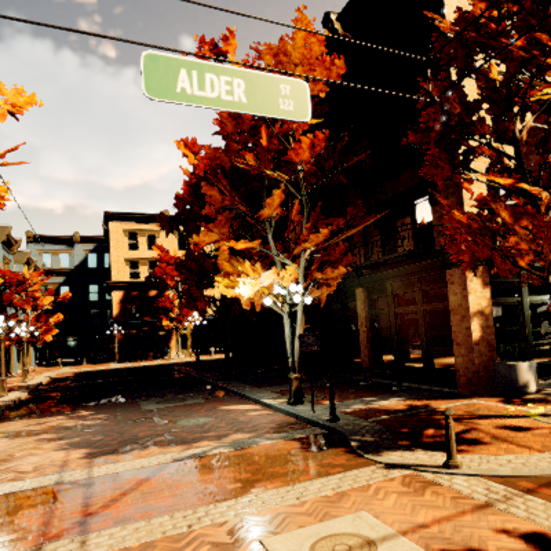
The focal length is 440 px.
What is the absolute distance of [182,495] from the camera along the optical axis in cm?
643

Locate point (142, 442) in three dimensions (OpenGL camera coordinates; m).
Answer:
(-2.94, -3.77, -10.00)

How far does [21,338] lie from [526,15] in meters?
33.4

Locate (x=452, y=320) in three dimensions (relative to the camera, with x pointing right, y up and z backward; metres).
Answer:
(5.04, -1.28, -12.06)

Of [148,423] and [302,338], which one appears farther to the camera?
[148,423]

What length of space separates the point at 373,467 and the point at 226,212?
10.2 metres

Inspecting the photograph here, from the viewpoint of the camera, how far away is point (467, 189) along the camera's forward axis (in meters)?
8.77

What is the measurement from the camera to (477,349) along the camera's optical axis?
37.3 feet

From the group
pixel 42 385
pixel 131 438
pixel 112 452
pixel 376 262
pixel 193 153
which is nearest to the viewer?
pixel 112 452

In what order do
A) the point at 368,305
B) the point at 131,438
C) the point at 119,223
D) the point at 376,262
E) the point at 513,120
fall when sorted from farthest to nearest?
the point at 119,223 → the point at 368,305 → the point at 376,262 → the point at 131,438 → the point at 513,120

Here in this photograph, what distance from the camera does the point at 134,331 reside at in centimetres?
4577

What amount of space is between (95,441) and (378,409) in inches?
268

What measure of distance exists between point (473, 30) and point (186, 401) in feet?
44.4

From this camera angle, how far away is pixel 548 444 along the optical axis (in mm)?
7033

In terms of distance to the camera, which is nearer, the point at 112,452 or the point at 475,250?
the point at 475,250

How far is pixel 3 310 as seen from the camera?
3511 centimetres

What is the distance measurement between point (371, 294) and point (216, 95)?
41.8ft

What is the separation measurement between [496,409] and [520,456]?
10.6 feet

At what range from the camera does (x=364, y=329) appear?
644 inches

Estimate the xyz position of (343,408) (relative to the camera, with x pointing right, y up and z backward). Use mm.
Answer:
(1800, -3467, -11187)

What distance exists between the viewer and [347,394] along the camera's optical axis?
1343 cm

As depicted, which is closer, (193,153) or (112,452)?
(112,452)

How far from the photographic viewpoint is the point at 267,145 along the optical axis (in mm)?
12683
